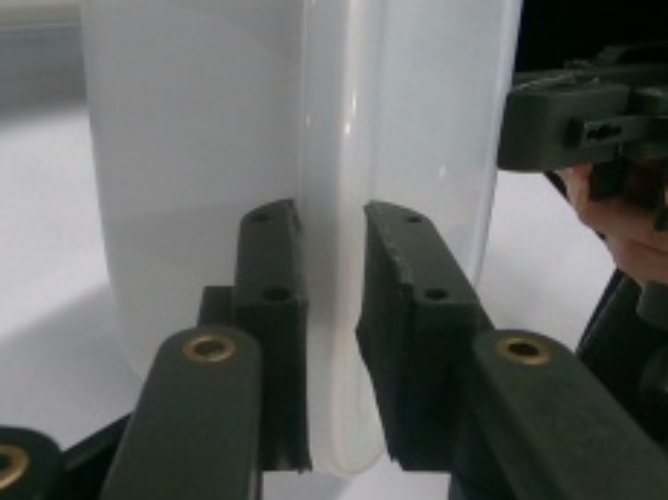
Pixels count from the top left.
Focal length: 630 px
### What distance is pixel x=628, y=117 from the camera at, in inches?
The depth is 7.7 in.

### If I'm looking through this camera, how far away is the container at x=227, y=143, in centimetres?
I'd estimate 13.7 cm.

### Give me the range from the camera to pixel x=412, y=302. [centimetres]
8.4 cm or so.

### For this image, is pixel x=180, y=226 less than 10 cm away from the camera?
No

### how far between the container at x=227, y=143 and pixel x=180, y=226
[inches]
It comes to 1.2 in.

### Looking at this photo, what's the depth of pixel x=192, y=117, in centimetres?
The camera is 14.0 cm from pixel x=192, y=117.

